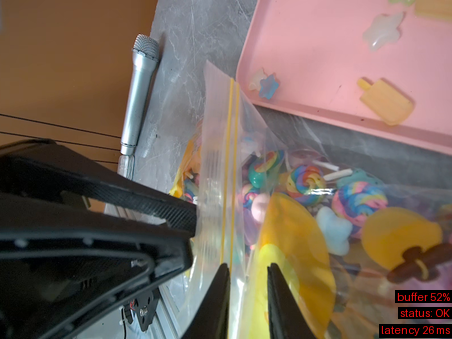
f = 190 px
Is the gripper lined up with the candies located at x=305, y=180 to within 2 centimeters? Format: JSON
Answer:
{"answer": false}
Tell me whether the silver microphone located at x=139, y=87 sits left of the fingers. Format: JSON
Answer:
{"answer": true}
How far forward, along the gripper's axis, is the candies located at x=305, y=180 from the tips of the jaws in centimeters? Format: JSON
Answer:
{"answer_cm": 4.2}
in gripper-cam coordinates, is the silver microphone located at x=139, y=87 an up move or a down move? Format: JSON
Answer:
{"answer": "up"}
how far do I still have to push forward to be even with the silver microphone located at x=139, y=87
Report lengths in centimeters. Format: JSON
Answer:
{"answer_cm": 35.1}
